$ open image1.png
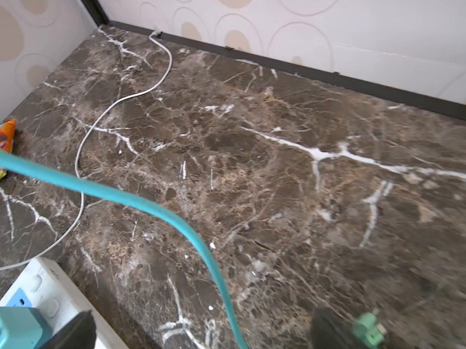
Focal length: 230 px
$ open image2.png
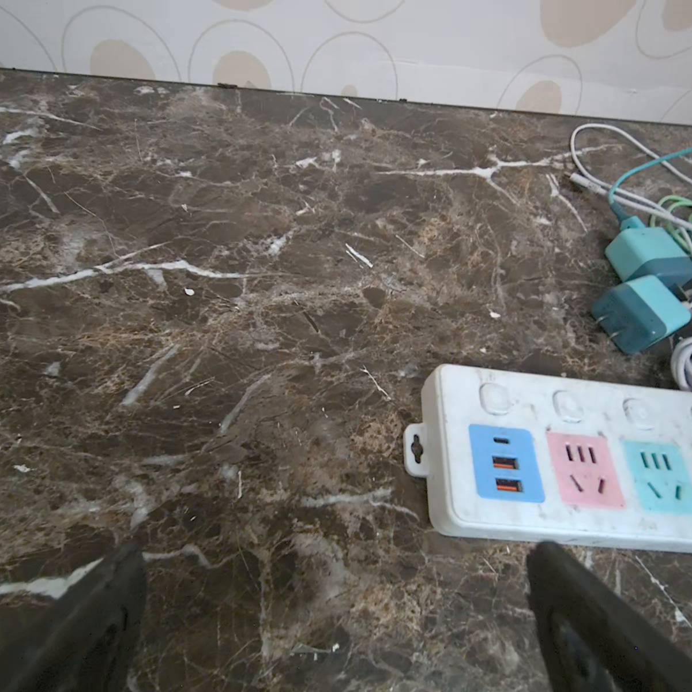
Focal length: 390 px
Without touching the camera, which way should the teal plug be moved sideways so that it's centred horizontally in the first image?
right
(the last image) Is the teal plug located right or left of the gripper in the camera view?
right
